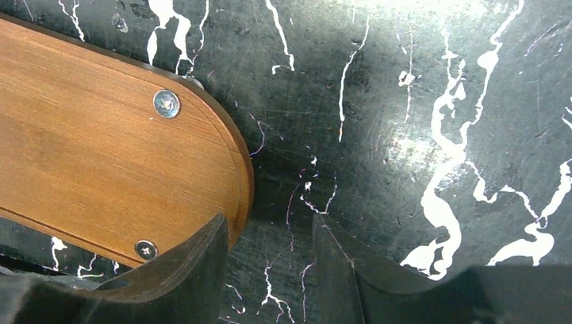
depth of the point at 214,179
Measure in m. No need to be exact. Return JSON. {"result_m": 0.15}
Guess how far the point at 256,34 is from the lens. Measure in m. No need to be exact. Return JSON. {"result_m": 0.15}
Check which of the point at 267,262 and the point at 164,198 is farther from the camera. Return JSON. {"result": "point at 267,262"}
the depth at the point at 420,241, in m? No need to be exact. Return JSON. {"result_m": 0.17}
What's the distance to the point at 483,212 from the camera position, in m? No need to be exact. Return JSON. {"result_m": 0.16}
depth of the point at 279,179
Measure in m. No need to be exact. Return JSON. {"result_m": 0.17}
